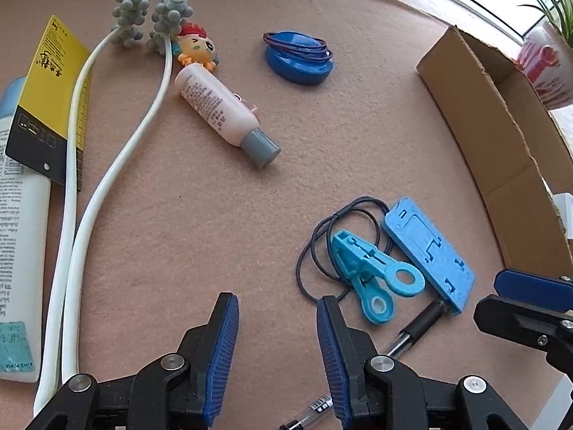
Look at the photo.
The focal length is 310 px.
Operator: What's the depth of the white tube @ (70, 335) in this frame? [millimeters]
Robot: 98 mm.
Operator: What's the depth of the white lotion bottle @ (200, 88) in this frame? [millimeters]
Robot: 153 mm.
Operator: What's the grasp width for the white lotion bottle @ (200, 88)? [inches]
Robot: 0.8 in.
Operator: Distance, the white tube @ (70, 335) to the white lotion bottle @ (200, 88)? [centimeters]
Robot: 13.4 cm.
